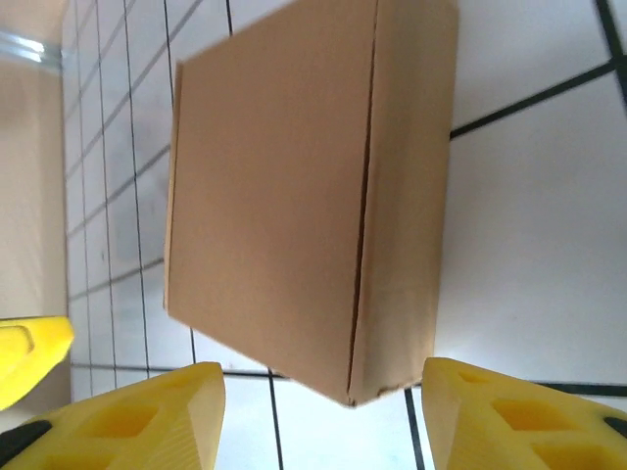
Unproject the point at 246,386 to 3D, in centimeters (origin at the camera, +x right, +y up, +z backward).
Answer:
(-4.5, -9.9, -25.9)

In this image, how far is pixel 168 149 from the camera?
1.167 feet

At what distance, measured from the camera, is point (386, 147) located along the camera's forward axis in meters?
0.131

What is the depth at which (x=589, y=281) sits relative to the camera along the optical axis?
12.5cm

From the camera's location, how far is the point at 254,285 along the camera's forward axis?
172 mm

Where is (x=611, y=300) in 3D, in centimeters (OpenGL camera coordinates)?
(9.4, -1.9, -12.0)

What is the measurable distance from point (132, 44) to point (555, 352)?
0.488m

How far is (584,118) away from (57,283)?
0.798 m

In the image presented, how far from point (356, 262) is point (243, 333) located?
2.90 inches

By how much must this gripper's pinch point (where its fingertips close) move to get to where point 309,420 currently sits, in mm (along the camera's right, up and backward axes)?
(-4, -67, -122)

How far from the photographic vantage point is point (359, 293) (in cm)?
13.1

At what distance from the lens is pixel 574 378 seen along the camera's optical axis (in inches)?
4.99

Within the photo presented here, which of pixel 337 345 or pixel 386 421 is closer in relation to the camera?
pixel 337 345

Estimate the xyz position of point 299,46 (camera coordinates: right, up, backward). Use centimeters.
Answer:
(-0.6, 7.8, -15.5)

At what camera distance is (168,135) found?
357mm

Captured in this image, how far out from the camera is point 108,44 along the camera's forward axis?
19.49 inches

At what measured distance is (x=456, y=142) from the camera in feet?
0.520

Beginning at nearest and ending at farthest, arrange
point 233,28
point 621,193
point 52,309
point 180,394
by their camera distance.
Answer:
point 180,394 → point 621,193 → point 233,28 → point 52,309

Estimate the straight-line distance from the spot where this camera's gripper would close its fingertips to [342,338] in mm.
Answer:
43

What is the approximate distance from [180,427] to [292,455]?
18.3 centimetres

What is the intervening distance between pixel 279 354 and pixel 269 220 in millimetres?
56

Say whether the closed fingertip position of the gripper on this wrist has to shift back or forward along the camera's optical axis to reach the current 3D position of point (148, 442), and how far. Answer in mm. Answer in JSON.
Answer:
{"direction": "back", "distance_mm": 34}

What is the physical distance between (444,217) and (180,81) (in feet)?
0.565

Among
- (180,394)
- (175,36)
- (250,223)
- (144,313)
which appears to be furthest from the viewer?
(144,313)

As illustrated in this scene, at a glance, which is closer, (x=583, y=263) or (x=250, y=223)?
(x=583, y=263)

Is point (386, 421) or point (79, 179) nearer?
point (386, 421)

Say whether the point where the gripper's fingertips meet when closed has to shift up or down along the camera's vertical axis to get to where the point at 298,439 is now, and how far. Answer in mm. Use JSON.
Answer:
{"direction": "down", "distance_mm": 81}
